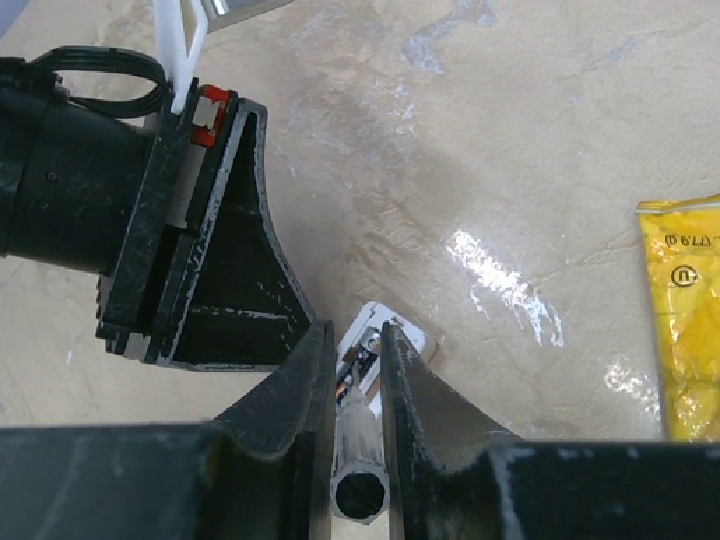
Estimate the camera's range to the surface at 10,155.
Roughly 16.5 centimetres.
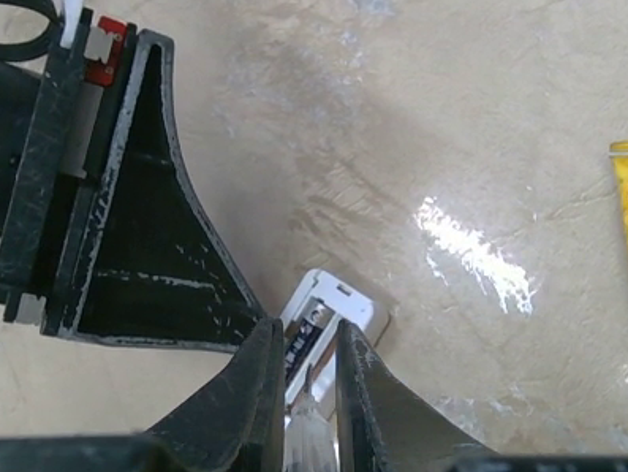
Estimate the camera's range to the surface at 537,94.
Roughly 25.7 centimetres.
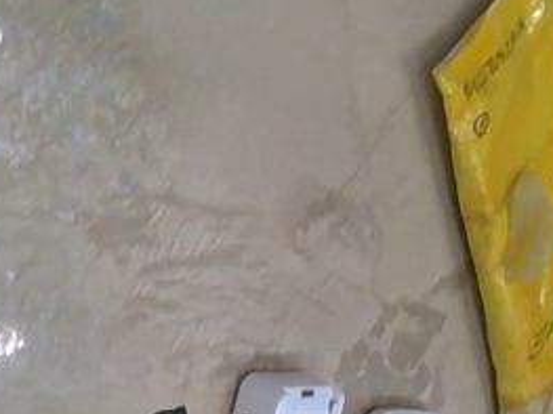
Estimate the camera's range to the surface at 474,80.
Roughly 30.4 centimetres.
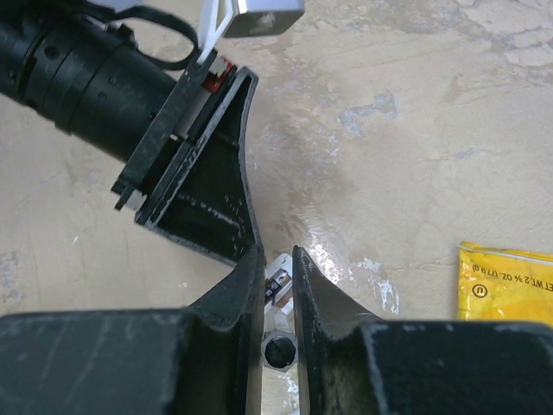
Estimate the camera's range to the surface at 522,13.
Roughly 32.5 centimetres.
